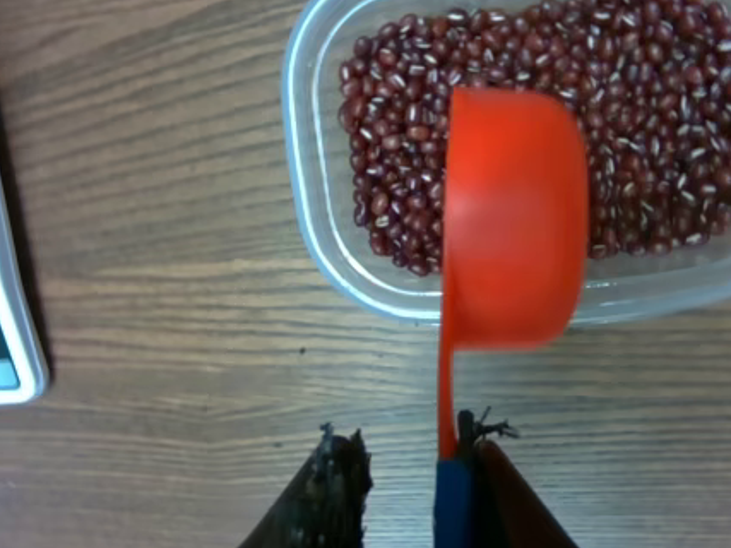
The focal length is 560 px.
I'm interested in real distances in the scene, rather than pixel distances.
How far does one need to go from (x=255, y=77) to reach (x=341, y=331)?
0.402ft

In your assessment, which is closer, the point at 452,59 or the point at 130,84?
the point at 452,59

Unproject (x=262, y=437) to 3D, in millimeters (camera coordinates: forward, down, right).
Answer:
(284, 81, -50)

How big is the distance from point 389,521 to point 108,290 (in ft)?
0.597

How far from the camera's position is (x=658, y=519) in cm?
23.5

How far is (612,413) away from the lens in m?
0.234

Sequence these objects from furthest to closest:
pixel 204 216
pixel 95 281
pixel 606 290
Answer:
pixel 95 281 > pixel 204 216 > pixel 606 290

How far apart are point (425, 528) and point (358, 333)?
10.0cm

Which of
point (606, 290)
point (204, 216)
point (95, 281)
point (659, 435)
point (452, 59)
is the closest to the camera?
point (606, 290)

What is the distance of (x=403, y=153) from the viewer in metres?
0.198

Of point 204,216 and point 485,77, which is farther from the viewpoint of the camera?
point 204,216

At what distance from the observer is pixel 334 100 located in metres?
0.192

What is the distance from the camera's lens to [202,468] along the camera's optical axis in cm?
29.7

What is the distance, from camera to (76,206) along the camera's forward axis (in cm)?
29.4

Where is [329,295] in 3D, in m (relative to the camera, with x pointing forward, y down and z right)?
(0.263, 0.010, -0.016)

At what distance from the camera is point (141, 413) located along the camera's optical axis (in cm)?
30.2

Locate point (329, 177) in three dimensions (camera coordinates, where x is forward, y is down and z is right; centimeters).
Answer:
(18.8, -3.3, -1.2)

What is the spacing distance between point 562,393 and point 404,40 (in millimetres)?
160

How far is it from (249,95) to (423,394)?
15.9 cm

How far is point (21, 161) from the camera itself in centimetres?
29.9

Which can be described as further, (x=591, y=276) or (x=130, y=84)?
(x=130, y=84)

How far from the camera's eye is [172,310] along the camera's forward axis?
28.7 centimetres

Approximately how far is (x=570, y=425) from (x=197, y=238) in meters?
0.195
